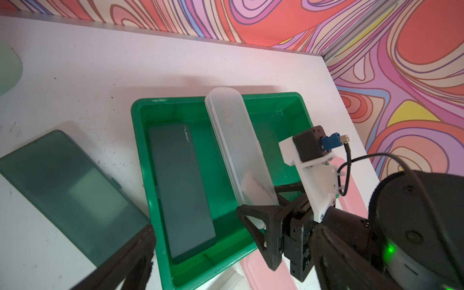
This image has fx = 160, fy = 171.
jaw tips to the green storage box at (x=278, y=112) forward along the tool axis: 0.362 m
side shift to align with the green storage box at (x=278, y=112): right 0.123 m
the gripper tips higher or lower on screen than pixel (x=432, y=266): higher
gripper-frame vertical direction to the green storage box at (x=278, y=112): down
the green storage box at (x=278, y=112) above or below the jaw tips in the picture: above
